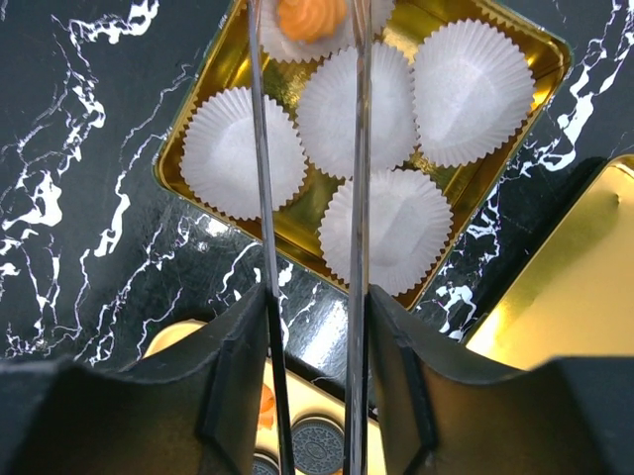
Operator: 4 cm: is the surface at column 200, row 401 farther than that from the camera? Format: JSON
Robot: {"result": true}
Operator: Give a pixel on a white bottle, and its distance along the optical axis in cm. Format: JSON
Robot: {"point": null, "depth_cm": null}
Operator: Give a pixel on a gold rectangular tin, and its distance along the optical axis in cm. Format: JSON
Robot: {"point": [170, 180], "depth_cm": 22.7}
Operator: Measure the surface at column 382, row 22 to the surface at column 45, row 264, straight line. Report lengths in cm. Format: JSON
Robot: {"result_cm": 29.0}
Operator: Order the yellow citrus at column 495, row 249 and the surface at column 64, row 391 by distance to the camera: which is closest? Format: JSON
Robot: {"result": null}
